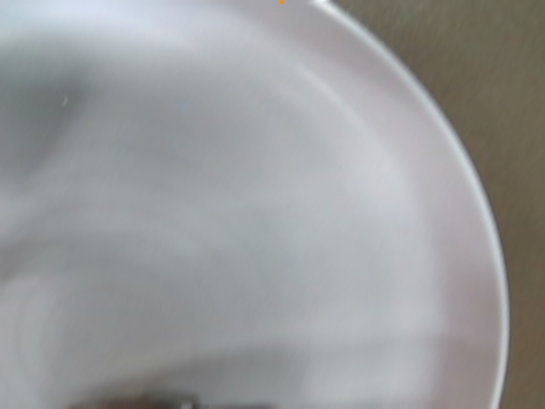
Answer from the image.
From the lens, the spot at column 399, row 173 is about 0.131 m away.
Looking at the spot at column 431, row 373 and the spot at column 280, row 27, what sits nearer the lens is the spot at column 280, row 27.
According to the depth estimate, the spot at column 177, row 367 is 0.143 m from the camera.
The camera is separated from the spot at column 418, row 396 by 0.145 m.
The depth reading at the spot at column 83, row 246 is 0.134 m.
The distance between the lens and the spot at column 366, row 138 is 0.131 m.
